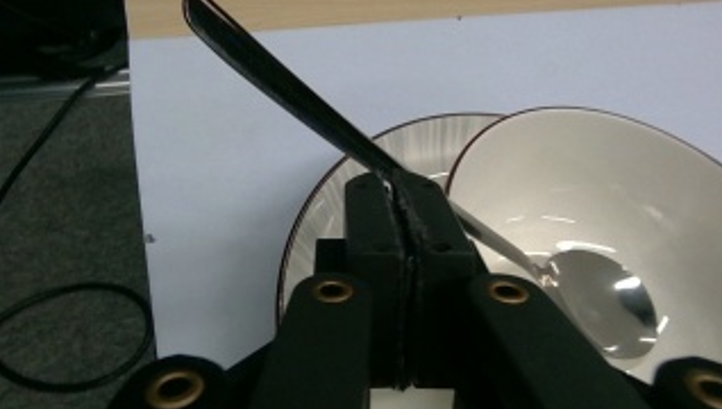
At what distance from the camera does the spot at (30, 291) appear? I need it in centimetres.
~82.2 centimetres.
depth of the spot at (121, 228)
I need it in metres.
~0.914 metres.
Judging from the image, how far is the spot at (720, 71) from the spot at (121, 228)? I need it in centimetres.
~91.4 centimetres.
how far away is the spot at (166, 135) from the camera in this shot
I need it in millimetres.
~221 millimetres.
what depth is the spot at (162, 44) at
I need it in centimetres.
~25.3 centimetres.
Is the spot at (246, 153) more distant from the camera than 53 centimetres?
No.
